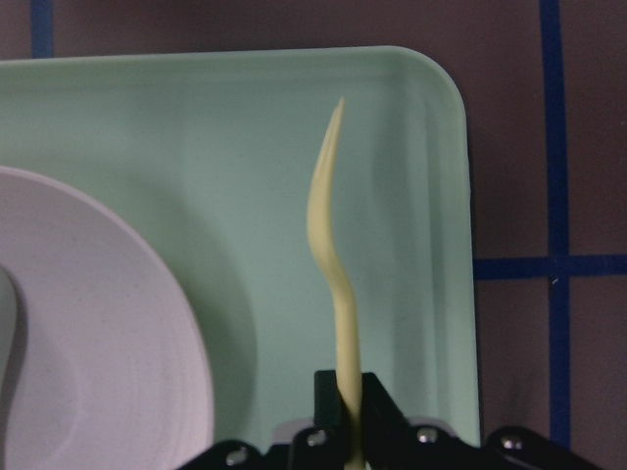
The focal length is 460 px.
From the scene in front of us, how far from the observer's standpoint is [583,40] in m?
0.21

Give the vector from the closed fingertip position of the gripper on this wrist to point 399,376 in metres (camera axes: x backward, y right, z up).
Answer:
(-0.042, 0.025, -0.005)

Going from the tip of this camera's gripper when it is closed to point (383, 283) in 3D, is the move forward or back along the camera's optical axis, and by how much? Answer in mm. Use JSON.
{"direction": "forward", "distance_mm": 43}

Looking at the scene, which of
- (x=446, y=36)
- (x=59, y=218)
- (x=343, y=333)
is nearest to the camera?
(x=343, y=333)

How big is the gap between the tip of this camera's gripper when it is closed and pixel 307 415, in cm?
5.0

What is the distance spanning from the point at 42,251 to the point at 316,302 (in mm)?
117

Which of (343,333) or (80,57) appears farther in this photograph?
(80,57)

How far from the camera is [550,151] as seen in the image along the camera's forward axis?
20.7 cm

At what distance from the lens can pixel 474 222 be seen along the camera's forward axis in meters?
0.21

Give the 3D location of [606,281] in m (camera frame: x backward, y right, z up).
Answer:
(-0.208, 0.134, -0.021)

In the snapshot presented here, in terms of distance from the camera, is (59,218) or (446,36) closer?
(59,218)

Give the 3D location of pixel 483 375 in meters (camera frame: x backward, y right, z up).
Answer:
(-0.207, 0.077, -0.063)

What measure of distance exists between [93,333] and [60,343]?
0.01m

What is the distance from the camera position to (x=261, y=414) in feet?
0.66

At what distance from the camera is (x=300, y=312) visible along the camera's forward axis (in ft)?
0.67

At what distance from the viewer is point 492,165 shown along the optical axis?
206 millimetres

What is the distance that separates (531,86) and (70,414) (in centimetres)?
25.0

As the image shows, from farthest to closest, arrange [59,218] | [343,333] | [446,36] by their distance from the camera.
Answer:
[446,36], [59,218], [343,333]

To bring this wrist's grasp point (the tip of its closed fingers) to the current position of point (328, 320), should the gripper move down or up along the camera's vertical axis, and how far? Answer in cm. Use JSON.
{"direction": "up", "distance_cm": 2.0}

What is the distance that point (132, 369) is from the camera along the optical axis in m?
0.19

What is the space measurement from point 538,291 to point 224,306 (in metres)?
0.14

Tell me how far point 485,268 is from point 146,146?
16.1 cm

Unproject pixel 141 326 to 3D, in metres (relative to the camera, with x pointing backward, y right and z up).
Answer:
(-0.192, -0.073, -0.038)

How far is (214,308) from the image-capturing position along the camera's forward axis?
0.20 metres

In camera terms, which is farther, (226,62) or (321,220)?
(226,62)

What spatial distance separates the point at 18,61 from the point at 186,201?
0.308ft

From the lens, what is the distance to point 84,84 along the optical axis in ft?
0.66
